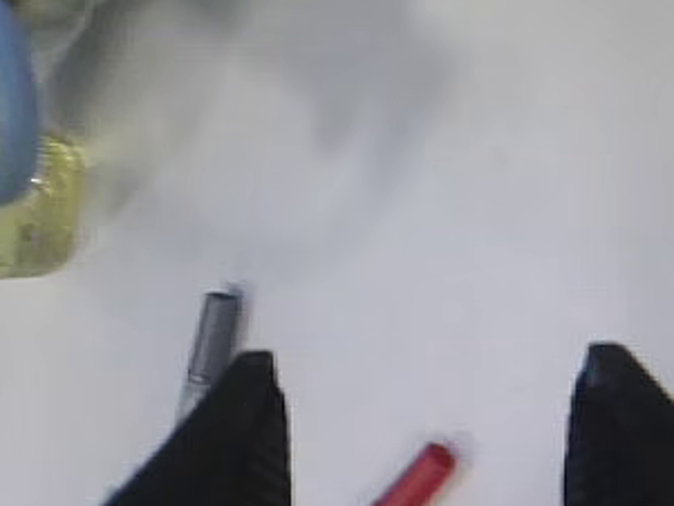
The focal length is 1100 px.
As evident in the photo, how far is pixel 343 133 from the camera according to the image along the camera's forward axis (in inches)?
15.52

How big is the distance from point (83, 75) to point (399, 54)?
0.537 feet

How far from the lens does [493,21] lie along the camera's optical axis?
0.35 m

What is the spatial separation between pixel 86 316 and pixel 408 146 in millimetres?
178

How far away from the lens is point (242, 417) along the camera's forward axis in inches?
4.03

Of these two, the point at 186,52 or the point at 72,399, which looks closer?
the point at 186,52

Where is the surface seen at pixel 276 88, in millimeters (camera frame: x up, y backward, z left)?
(62, -413, 23)

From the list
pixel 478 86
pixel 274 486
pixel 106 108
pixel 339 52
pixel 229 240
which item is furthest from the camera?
pixel 106 108

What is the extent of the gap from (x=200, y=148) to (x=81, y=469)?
0.15 m

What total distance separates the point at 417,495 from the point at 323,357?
6.3 cm

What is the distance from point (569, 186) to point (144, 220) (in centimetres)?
19.2

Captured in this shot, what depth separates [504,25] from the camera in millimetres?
352

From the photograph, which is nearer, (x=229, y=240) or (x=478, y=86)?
(x=478, y=86)

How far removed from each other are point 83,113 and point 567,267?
235 mm

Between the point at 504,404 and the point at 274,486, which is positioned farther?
the point at 504,404

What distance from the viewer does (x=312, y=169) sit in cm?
40.4

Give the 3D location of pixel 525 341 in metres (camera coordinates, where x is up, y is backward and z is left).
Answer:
(-0.028, -0.354, -0.060)

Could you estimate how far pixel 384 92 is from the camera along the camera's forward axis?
38.3 cm

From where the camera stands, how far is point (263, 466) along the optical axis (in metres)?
0.10

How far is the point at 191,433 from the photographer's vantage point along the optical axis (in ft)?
0.33

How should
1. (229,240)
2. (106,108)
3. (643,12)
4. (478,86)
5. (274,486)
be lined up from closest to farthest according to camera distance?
(274,486)
(643,12)
(478,86)
(229,240)
(106,108)

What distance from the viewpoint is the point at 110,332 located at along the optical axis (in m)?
0.47

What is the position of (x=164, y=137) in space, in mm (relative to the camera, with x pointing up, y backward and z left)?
(47, -449, 69)
